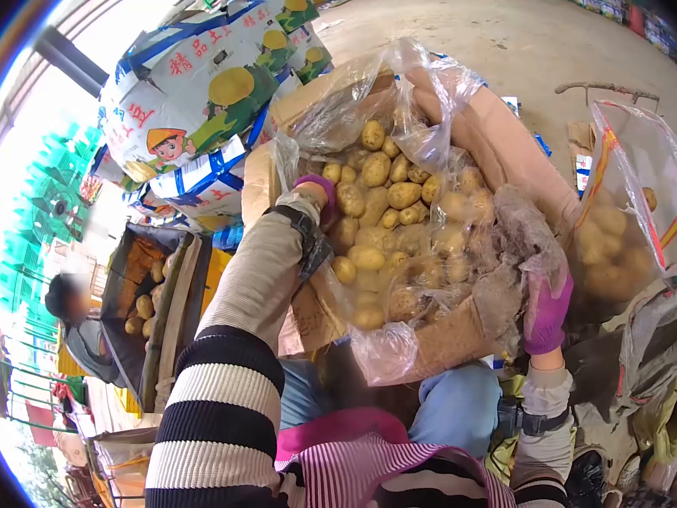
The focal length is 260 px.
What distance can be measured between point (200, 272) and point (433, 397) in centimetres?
48.5

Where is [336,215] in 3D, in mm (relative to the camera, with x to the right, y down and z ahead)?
(-6, -89, 591)

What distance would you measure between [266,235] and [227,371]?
168 mm

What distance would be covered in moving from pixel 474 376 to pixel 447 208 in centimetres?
31.5

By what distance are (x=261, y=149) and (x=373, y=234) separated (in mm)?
305

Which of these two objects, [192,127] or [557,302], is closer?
[557,302]

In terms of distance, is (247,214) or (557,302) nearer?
(557,302)

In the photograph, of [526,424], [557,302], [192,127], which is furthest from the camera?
[192,127]

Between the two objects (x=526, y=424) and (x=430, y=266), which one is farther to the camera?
(x=430, y=266)

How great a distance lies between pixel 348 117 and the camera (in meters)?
0.482

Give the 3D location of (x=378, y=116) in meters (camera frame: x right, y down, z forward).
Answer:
(0.089, -0.329, 0.551)

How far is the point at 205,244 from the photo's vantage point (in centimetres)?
48.3

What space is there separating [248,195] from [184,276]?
20.2cm

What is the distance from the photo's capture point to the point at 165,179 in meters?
0.587

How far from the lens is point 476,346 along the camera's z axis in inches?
11.99

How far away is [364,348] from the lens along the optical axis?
336mm

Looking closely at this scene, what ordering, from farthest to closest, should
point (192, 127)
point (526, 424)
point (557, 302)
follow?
point (192, 127) → point (526, 424) → point (557, 302)

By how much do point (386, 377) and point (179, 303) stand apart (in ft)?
1.321

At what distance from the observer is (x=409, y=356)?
31.1cm

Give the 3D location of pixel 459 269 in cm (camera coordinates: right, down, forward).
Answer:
(21.2, 2.6, 42.1)

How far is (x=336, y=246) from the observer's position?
0.572 meters

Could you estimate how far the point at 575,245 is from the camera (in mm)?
380

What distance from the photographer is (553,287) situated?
21.3cm
